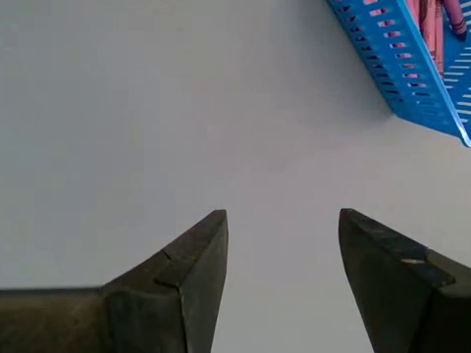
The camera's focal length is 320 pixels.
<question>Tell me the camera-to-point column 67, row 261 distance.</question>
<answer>approx. 16.6 centimetres</answer>
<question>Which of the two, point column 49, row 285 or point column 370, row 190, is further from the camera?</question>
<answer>point column 370, row 190</answer>
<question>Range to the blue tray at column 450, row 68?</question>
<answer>approx. 22.7 centimetres</answer>
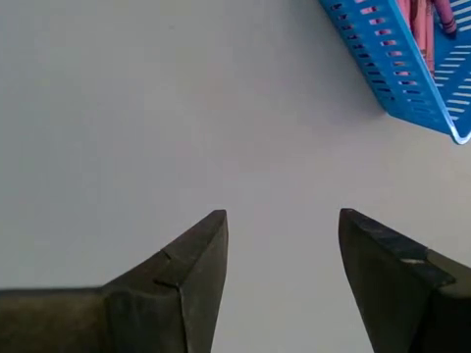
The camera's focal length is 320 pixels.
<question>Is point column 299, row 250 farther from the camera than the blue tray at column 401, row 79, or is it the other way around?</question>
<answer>point column 299, row 250</answer>
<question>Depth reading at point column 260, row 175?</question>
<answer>approx. 19.8 centimetres</answer>
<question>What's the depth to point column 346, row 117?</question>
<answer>approx. 21.5 centimetres</answer>
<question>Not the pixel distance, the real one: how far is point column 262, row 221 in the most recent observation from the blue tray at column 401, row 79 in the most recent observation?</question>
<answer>approx. 11.9 centimetres</answer>
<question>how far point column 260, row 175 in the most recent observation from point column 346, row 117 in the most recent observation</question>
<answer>approx. 7.5 centimetres</answer>
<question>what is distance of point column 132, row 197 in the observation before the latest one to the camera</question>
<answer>approx. 17.2 centimetres</answer>
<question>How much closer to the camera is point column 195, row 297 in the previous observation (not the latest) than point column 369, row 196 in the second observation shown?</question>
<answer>16.8 centimetres</answer>
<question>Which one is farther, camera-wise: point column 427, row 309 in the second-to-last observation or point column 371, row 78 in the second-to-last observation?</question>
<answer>point column 371, row 78 in the second-to-last observation</answer>
